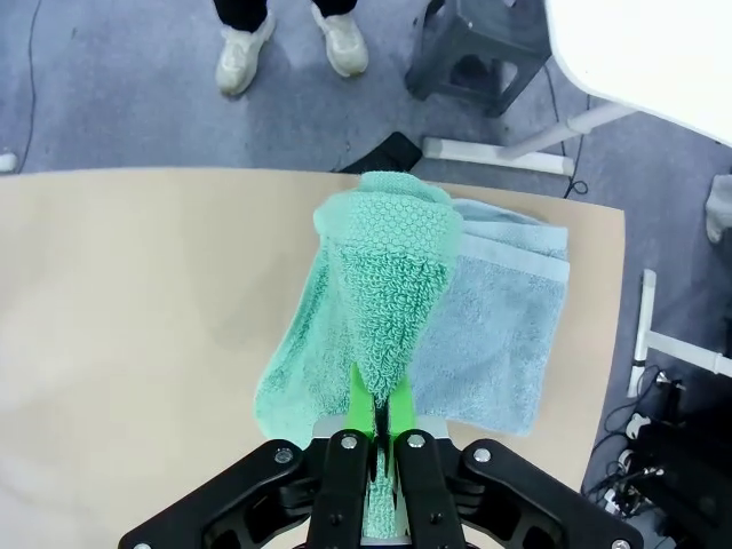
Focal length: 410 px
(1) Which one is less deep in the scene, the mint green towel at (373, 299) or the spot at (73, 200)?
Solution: Looking at the mint green towel at (373, 299) and the spot at (73, 200), what sits nearer the lens is the mint green towel at (373, 299).
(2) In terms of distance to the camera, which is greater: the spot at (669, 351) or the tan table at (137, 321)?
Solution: Of the pair the spot at (669, 351) and the tan table at (137, 321), the one farther out is the spot at (669, 351).
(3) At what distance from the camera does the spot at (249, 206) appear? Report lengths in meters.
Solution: From the viewpoint of this photo, the spot at (249, 206) is 0.332 meters away.
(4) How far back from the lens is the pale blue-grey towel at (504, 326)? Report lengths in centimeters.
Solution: Relative to the camera, the pale blue-grey towel at (504, 326) sits at a depth of 34.1 centimeters.
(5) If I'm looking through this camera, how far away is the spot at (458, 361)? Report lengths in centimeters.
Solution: The camera sees the spot at (458, 361) at a depth of 34.1 centimeters.
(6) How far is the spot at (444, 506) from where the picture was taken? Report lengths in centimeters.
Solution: The estimated depth of the spot at (444, 506) from the camera is 7.7 centimeters.
